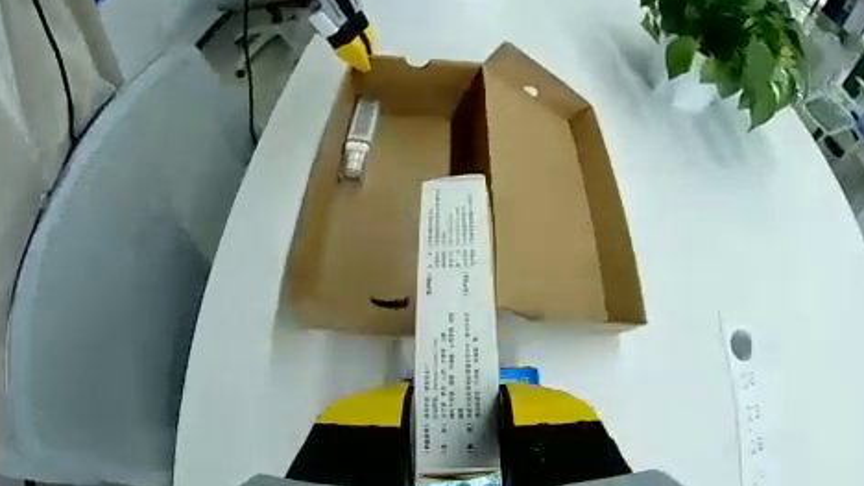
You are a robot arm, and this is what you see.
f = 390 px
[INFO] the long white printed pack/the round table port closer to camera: long white printed pack
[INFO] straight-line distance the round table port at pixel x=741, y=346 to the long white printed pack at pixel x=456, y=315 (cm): 42.8
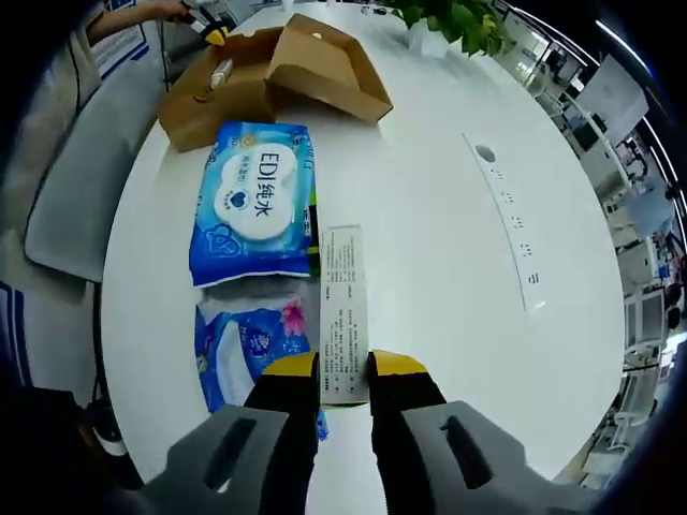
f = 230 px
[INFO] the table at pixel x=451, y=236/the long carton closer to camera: long carton
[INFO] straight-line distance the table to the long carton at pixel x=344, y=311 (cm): 17.3
